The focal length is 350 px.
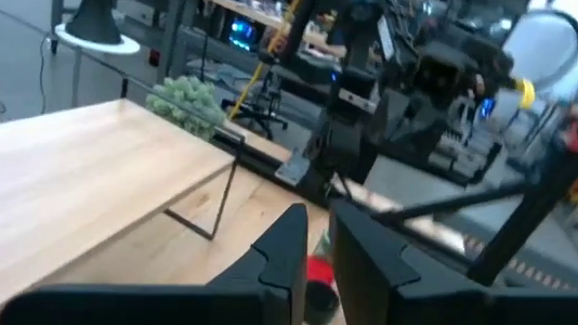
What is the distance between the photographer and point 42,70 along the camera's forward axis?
8.462 feet

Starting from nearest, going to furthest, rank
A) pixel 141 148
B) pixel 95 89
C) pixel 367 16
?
pixel 141 148, pixel 367 16, pixel 95 89

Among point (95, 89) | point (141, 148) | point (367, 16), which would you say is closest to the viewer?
point (141, 148)

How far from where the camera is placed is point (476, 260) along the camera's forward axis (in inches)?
26.51

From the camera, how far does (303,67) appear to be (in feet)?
3.437

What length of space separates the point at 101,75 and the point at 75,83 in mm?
1191

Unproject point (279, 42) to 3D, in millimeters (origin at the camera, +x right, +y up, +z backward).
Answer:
(-30, 385, -1125)

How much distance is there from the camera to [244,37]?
8.061 feet

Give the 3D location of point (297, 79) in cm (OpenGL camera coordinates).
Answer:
(2.4, 24.9, -105.3)

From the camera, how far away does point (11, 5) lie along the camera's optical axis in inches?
125.88

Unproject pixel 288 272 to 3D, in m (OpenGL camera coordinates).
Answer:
(0.000, -0.021, -0.066)

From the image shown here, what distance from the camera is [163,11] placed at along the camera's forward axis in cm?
269.9

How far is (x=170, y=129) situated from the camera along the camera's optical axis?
0.477 meters

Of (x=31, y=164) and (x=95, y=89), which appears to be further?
(x=95, y=89)

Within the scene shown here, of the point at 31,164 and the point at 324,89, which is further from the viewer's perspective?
the point at 324,89

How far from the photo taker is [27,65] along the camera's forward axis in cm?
257.5

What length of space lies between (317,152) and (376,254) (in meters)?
0.616

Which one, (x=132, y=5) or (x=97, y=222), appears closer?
(x=97, y=222)

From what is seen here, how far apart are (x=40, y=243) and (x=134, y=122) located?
231mm

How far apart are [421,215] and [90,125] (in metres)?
0.579

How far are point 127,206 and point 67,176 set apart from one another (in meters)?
0.067

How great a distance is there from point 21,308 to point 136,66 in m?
3.407

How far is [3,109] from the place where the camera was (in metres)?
2.013
